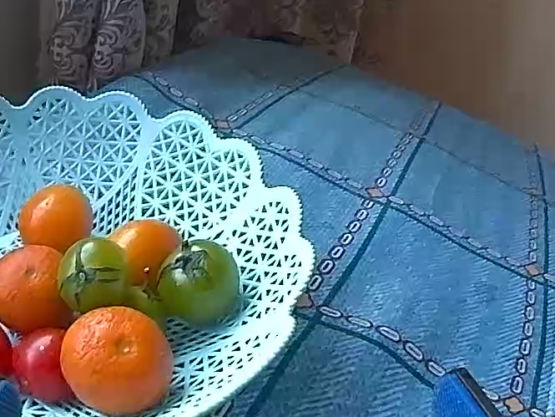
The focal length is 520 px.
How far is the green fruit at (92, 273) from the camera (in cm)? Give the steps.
Physical span: about 2.6 cm
Edges: (57, 280), (126, 267)
Span in pixels = sqrt((126 - 57)^2 + (280 - 267)^2) = 70 px
Depth = focal length * physical span / span in pixels = 520 * 2.6 / 70 = 19.3 cm
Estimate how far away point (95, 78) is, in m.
0.390
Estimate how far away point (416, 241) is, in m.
0.312
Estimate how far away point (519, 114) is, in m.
1.037
